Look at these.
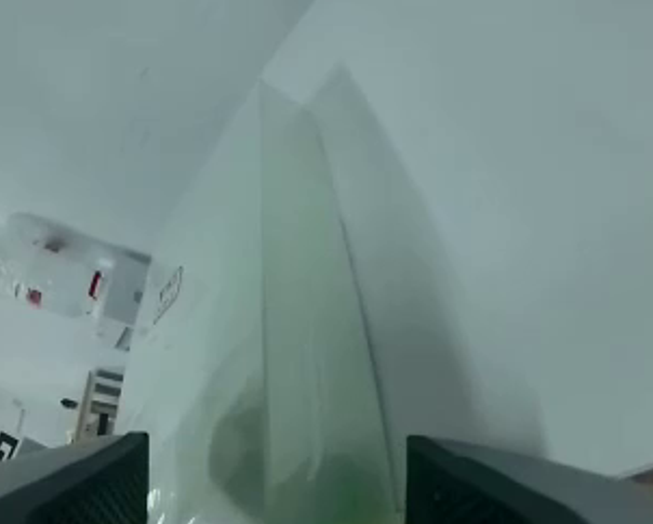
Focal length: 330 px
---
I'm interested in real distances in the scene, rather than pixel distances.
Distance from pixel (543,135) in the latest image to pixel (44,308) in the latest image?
139.9 cm

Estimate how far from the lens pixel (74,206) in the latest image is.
89.7 cm

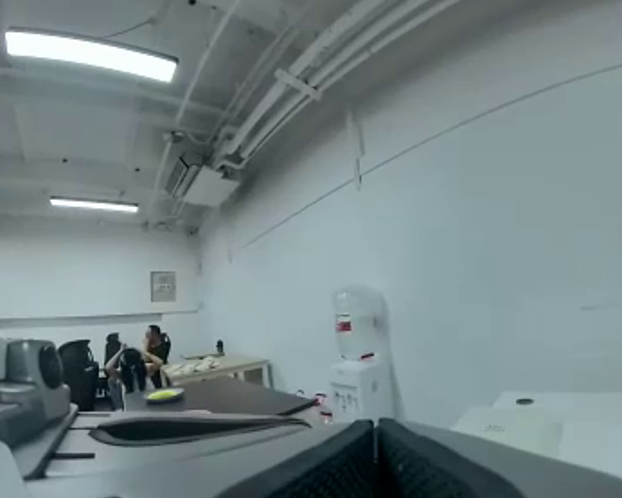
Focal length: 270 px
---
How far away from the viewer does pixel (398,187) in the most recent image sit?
162.4 cm

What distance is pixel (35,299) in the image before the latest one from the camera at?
88.3 cm

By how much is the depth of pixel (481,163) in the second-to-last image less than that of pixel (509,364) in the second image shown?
81.8 cm

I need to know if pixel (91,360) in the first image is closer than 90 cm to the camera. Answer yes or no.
no

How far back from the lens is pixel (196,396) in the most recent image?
147.7 cm

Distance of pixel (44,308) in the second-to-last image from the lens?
92.8 cm

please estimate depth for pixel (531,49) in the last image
97.5 cm

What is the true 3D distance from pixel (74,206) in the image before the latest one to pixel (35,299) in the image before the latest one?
37.7 cm

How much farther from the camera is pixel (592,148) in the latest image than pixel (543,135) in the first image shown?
62.4 cm

